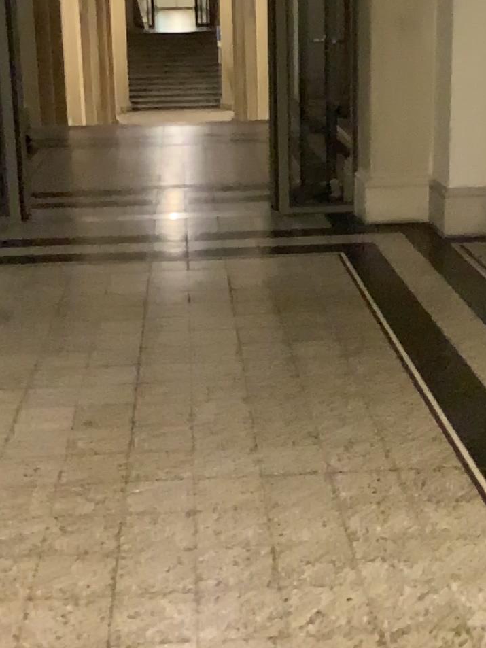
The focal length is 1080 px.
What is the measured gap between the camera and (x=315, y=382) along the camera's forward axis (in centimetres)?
396

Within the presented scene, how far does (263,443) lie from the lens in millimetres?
3465

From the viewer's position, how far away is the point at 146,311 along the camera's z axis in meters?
4.78

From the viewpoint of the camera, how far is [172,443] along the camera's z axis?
11.4 feet

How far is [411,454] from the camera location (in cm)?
338

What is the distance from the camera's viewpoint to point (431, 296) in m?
4.97
